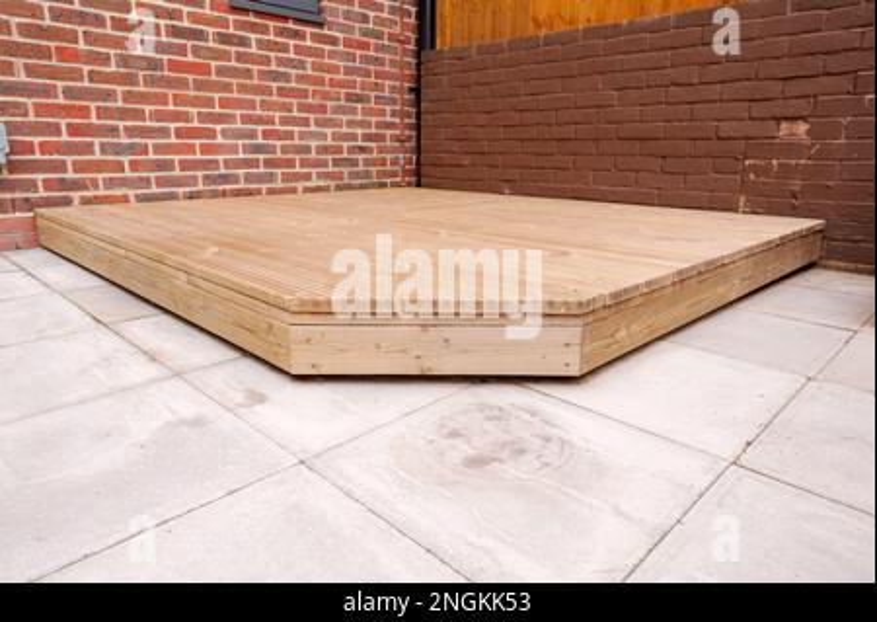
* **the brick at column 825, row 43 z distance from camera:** 228cm
